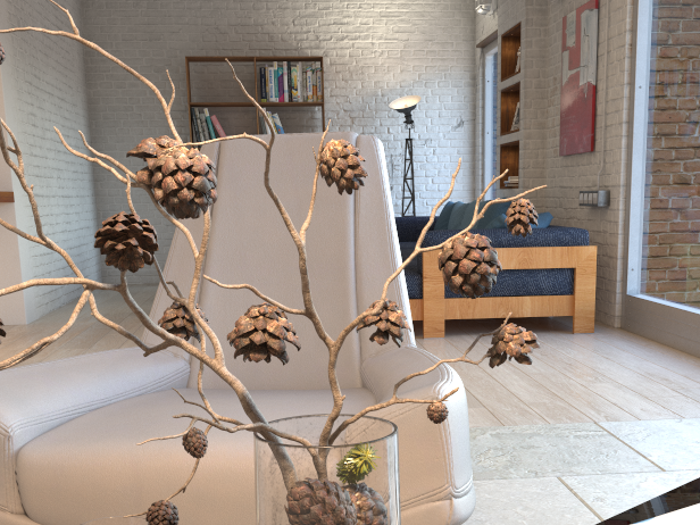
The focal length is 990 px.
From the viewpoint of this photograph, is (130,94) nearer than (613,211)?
No

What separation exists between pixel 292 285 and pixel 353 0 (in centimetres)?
857

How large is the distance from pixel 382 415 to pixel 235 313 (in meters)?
0.83

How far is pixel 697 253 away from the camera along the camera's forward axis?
17.4ft

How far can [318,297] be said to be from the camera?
7.71 feet

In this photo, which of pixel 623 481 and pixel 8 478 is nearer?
pixel 8 478

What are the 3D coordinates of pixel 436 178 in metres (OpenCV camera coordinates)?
(0.92, -0.86, 10.70)

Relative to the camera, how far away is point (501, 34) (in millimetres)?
8701

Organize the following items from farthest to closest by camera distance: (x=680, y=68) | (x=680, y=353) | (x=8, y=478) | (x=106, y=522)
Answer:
(x=680, y=68)
(x=680, y=353)
(x=8, y=478)
(x=106, y=522)

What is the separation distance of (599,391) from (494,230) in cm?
197

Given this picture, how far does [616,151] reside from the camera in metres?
6.32

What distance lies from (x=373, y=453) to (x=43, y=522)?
1.22 meters

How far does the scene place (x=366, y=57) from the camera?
10569 mm

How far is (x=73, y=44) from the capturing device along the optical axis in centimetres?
979

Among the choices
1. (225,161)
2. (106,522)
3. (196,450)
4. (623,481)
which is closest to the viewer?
(196,450)

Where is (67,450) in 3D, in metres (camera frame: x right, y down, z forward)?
(-0.51, 0.34, 1.76)

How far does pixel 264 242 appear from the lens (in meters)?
2.42

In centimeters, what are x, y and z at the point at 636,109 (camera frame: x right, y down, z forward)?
(172, -90, 612)

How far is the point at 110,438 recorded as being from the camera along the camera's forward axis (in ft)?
5.89

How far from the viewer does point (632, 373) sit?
15.4 ft

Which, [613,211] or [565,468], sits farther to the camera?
[613,211]

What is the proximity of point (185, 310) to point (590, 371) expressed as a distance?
417 centimetres

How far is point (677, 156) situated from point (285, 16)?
5.76 meters
